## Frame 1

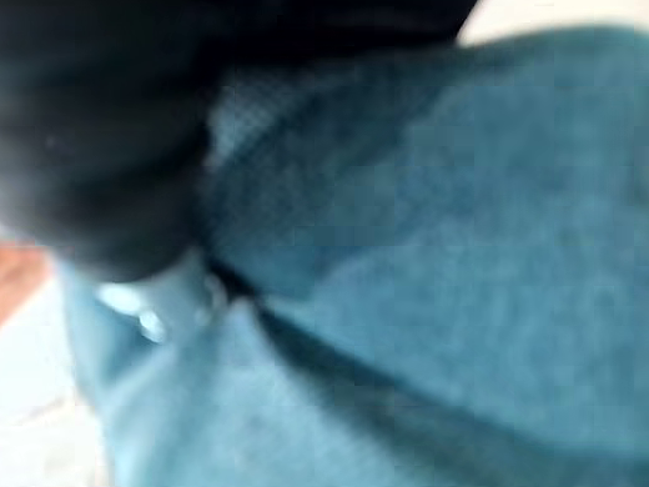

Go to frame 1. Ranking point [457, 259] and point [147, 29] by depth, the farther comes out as point [457, 259].
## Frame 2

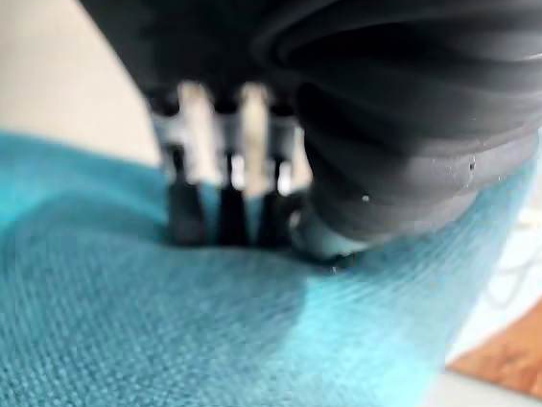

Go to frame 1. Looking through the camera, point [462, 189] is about 4.1 inches away.
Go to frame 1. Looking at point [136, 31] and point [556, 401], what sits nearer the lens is point [136, 31].
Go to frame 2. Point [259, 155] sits 5.1 inches from the camera.
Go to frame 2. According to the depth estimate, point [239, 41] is 3.1 inches from the camera.
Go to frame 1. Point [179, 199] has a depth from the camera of 2.9 inches.
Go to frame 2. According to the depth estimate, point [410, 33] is 2.0 inches from the camera.
